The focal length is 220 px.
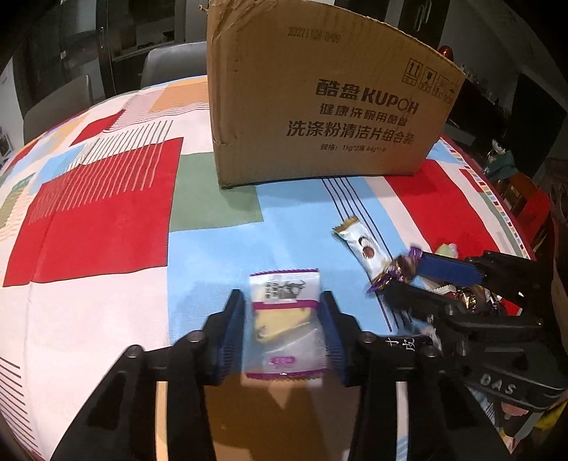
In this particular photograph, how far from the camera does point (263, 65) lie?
9.4cm

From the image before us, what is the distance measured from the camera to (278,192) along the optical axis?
0.178 m

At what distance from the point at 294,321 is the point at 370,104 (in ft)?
0.522

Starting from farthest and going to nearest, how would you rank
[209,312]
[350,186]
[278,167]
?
[350,186]
[278,167]
[209,312]

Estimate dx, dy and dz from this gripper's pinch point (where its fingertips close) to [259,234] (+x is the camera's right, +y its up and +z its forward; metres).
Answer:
(-0.015, 0.039, 0.022)

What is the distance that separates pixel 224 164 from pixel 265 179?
0.040 meters

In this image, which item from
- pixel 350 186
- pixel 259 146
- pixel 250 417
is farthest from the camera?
pixel 350 186

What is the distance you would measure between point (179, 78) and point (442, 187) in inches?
25.64

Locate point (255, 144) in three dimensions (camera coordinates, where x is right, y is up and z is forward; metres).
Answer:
(-0.018, 0.069, 0.144)

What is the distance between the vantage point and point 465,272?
0.110 meters

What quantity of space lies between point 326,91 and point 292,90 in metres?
0.024

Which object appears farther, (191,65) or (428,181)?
(191,65)

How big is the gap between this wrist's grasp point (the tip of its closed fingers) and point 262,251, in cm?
3.4

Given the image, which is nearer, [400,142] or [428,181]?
[400,142]

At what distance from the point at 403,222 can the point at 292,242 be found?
10.9 cm

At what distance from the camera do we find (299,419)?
0.088m

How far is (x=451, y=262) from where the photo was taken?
11.7 centimetres

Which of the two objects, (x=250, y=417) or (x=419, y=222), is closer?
(x=250, y=417)

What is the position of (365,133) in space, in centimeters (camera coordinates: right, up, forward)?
(7.0, 9.0, 15.7)

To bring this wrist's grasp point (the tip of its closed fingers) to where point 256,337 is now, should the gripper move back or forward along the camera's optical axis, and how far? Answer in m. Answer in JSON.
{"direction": "back", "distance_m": 0.023}

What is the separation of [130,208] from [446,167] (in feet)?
1.407

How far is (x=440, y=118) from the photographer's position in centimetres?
15.0

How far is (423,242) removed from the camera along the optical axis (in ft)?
0.552

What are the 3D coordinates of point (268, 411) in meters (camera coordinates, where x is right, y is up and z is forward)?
(-0.007, -0.091, 0.090)

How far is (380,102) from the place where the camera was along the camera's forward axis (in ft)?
0.430

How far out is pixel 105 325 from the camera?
10.0 cm

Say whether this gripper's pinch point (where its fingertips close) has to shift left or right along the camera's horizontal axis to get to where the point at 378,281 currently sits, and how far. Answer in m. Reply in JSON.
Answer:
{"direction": "right", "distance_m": 0.065}
